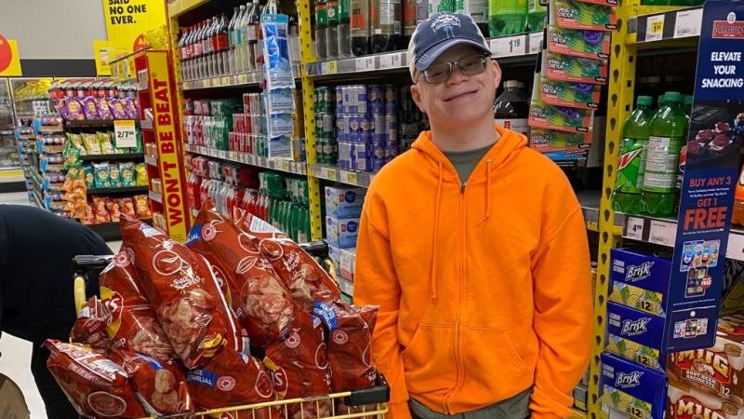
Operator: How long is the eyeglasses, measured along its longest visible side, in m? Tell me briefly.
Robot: Looks like 0.17 meters.
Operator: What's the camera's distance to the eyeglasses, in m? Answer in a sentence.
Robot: I'd estimate 1.84 meters.
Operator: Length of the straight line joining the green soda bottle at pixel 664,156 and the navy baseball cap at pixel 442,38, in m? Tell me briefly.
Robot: Approximately 0.62 meters.
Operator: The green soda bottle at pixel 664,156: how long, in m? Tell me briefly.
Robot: 0.30 meters, roughly.
